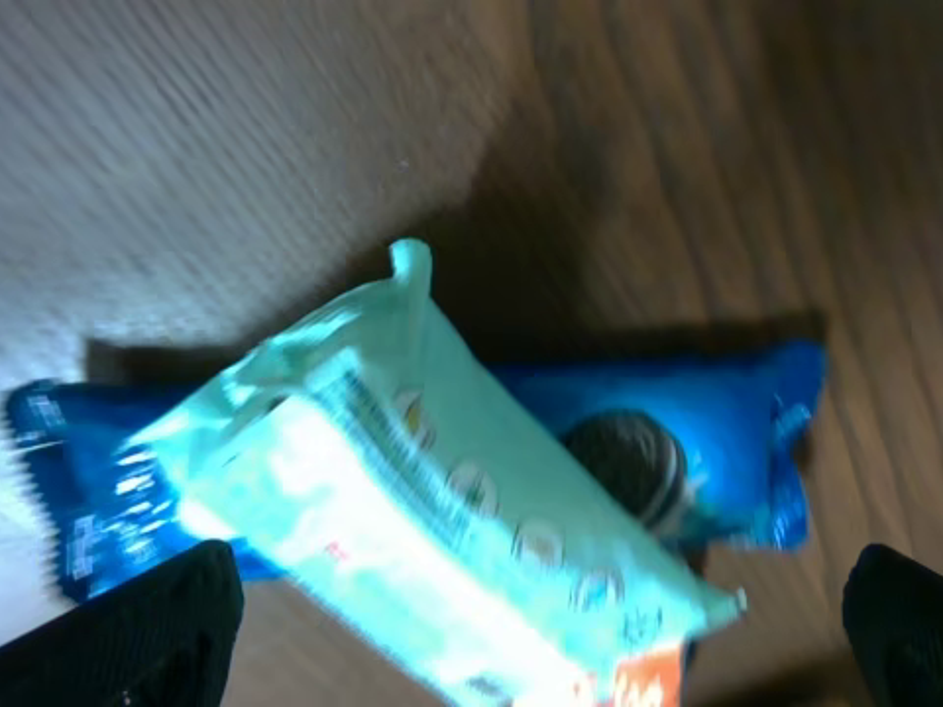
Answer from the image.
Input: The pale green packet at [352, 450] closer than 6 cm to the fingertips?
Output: yep
